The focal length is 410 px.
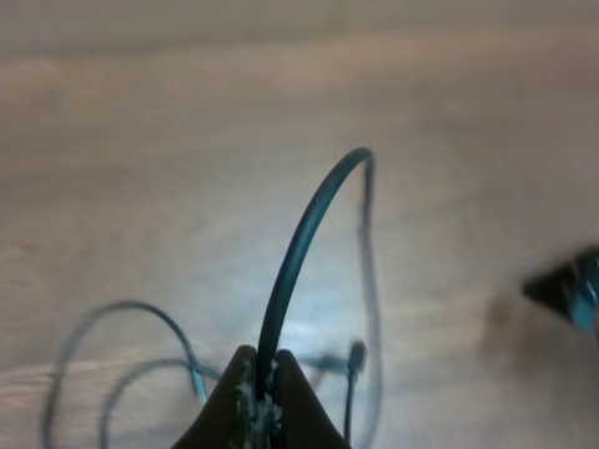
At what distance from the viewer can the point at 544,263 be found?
0.47 m

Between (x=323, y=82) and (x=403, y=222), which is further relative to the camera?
(x=323, y=82)

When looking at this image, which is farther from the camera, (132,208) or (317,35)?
(317,35)

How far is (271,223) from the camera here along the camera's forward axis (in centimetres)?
44.5

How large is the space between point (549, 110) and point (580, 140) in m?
0.06

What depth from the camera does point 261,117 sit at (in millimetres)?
494

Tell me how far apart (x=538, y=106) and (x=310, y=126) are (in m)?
0.32

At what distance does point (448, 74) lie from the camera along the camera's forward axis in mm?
562

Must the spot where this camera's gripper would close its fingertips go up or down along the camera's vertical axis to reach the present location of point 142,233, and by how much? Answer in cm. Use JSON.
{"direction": "up", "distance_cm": 2.4}

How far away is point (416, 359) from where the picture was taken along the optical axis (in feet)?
1.36

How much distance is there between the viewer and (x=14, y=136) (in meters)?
0.44

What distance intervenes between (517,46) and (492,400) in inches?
19.07

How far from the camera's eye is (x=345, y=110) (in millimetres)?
516

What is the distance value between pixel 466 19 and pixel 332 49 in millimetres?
216

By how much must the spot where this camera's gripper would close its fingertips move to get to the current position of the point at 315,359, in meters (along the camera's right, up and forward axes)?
(0.022, -0.099, 0.305)

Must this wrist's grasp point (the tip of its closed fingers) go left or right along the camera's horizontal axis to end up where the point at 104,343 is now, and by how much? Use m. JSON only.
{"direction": "left", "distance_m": 0.180}

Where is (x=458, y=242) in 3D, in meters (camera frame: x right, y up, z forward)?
(0.178, -0.021, 0.469)

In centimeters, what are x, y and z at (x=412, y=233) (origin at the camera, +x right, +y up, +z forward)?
(12.6, -1.1, 46.5)

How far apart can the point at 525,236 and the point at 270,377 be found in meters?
0.47

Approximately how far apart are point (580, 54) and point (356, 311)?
51.8 cm

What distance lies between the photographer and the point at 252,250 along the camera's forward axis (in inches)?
16.97

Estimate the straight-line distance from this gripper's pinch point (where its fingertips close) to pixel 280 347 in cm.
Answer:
31.7

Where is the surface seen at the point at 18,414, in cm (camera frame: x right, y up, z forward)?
(-25.2, -17.1, 34.3)

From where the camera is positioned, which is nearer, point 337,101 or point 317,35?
point 337,101

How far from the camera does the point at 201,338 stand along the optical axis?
39.1 centimetres

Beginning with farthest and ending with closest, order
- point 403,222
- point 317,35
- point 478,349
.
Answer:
1. point 317,35
2. point 403,222
3. point 478,349

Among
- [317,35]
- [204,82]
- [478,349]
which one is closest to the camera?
[478,349]
